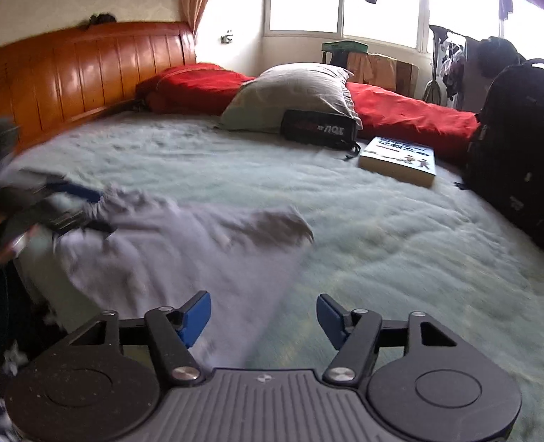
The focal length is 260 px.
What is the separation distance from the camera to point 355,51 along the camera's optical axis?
153.6 centimetres

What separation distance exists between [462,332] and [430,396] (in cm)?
24.1

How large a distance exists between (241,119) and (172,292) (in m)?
0.67

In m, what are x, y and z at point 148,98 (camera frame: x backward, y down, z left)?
(-1.057, -0.592, 0.578)

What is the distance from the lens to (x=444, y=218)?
38.8 centimetres

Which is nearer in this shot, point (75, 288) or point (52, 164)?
point (75, 288)

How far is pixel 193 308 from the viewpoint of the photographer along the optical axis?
0.11 m

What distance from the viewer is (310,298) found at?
0.24 meters

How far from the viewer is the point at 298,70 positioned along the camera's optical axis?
0.86 meters

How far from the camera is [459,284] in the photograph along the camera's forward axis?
26.1cm

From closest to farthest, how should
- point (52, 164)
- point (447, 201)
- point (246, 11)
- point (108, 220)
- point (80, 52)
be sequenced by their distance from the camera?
point (108, 220) → point (447, 201) → point (52, 164) → point (80, 52) → point (246, 11)

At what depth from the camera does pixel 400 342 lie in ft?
0.29

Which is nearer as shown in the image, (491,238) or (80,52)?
(491,238)

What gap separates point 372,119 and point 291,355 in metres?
0.80

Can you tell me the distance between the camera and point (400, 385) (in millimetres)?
46

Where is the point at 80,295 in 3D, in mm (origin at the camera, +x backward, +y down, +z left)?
(-227, 80, 211)

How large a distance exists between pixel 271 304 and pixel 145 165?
17.56 inches

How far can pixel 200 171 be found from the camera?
494 millimetres

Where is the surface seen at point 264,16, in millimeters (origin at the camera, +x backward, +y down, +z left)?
(-2198, -2201, 64)

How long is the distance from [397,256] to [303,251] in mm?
125

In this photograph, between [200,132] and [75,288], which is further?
[200,132]

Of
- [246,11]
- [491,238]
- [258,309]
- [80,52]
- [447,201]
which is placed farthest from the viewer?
[246,11]

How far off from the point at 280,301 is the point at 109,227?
0.23 m
